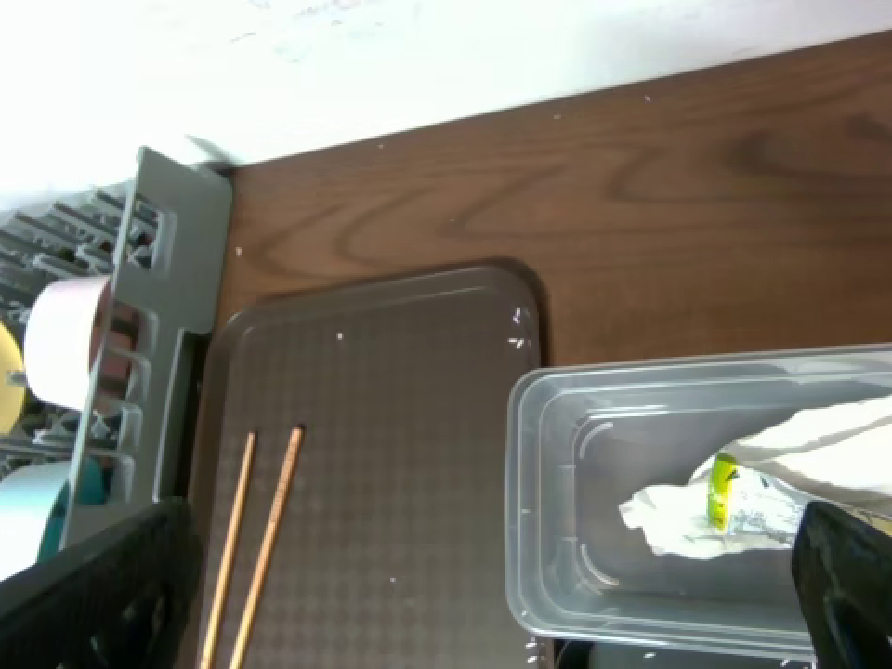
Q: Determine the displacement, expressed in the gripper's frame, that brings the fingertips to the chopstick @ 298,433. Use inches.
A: Left 6.1in, down 8.0in and forward 13.0in
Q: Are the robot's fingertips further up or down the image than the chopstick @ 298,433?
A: Down
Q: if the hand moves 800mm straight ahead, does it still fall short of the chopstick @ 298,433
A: No
